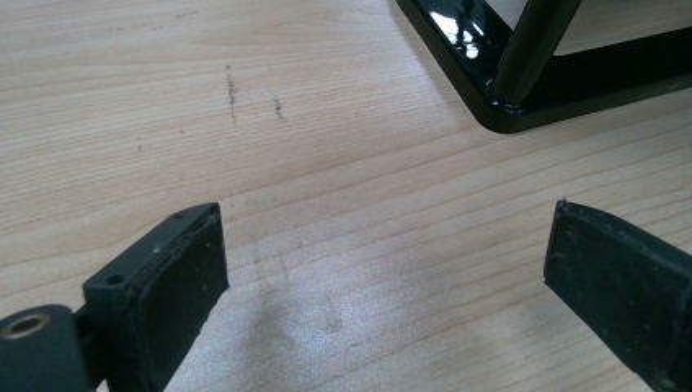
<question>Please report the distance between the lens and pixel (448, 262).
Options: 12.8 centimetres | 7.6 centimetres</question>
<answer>12.8 centimetres</answer>
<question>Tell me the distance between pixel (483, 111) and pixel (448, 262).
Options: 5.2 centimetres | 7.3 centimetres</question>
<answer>7.3 centimetres</answer>
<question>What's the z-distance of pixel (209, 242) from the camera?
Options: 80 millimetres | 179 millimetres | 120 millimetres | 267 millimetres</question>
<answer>80 millimetres</answer>
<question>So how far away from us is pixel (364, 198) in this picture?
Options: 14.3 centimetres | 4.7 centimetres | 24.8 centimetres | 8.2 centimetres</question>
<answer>14.3 centimetres</answer>
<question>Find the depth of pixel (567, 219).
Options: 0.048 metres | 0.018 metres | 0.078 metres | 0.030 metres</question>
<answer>0.078 metres</answer>
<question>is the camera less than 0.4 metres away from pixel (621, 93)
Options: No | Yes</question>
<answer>Yes</answer>
